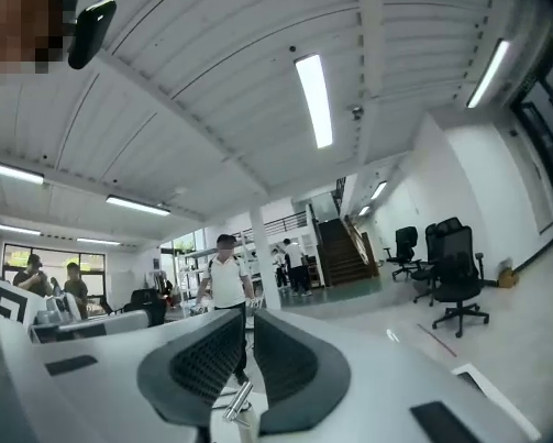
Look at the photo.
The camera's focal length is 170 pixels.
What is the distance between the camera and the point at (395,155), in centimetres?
About 310.5cm from the camera.
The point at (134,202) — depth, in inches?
81.9in, roughly.
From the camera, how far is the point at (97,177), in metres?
The camera is 1.657m from the point at (97,177).
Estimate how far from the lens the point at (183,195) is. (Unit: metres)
Estimated at 2.982m.
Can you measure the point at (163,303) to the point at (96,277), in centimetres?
approx 453.7cm
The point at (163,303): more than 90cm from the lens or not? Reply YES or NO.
YES.
